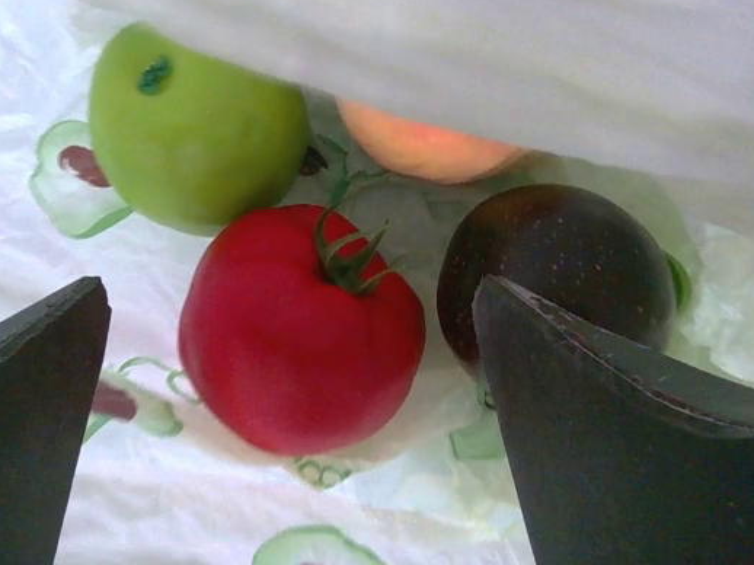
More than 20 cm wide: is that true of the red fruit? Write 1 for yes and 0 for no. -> 0
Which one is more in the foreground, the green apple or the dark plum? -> dark plum
